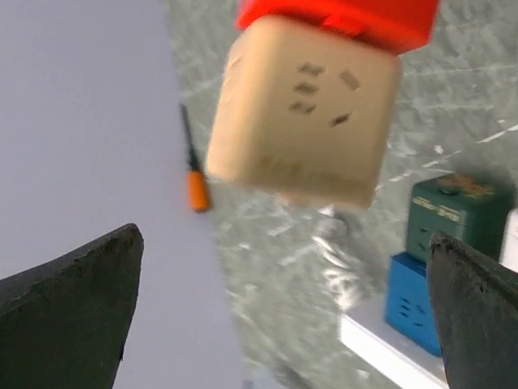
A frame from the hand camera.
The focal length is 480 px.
Q: Suppose the green cube socket is dragged straight away from the tan cube plug. Which way does it move in the camera's view, right or left?
A: right
Q: If the gripper closed right now aiming at the long white power strip near (x=372, y=339), on which side of the gripper, from the camera's view, would the long white power strip near (x=372, y=339) be left behind, right or left?
A: right
Q: In Hebrew reading order, which of the tan cube plug or the blue power strip near (x=407, y=311) would be read first?
A: the blue power strip
Q: Would pushing the green cube socket toward the long white power strip near (x=372, y=339) send it rightward in this image?
A: no
Q: If they were matching objects, which would take up fewer pixels in this wrist-camera shot, the tan cube plug or the blue power strip near (x=407, y=311)?
A: the blue power strip
Q: If the green cube socket and the tan cube plug swapped places, would the green cube socket end up farther from the camera than it is now?
A: no
